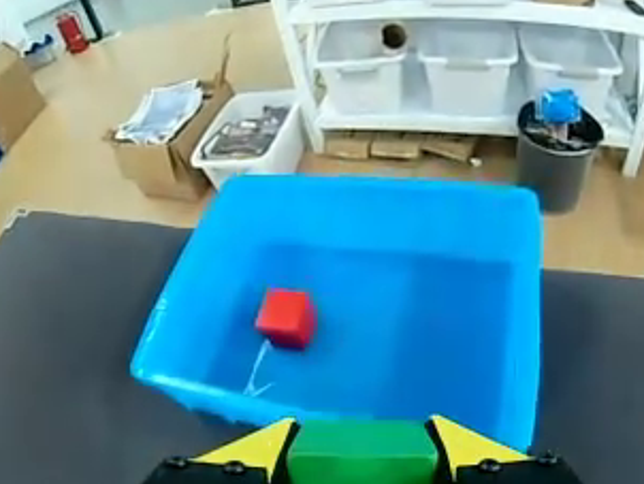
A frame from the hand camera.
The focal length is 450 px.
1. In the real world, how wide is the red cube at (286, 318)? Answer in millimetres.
~37 millimetres.
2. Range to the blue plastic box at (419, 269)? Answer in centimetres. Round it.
~33 centimetres.
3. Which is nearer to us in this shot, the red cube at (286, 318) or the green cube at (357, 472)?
The green cube.
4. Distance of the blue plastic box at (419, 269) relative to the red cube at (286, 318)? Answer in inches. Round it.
~4 inches.
